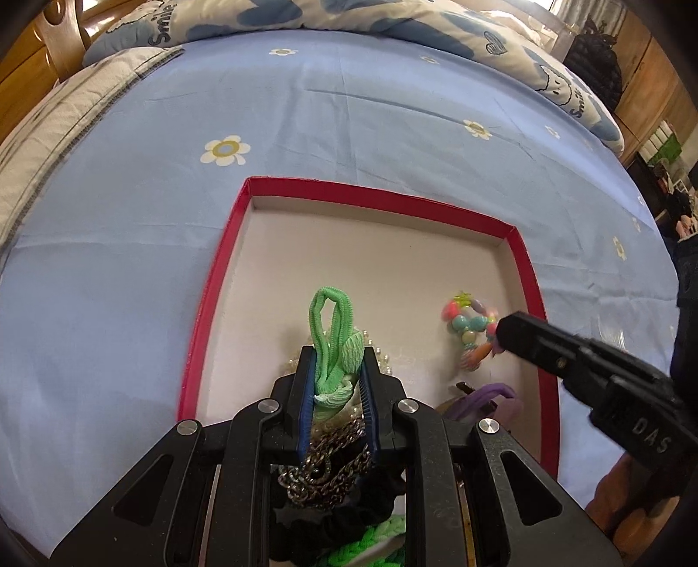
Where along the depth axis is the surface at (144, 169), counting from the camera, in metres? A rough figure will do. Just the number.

0.19

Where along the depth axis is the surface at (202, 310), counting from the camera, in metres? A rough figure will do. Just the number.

0.12

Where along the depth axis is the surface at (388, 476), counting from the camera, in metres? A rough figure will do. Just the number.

0.10

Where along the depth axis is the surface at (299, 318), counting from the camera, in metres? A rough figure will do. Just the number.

0.15

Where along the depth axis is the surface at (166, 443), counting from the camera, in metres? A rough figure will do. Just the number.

0.06

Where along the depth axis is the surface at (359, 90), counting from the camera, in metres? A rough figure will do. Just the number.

0.28

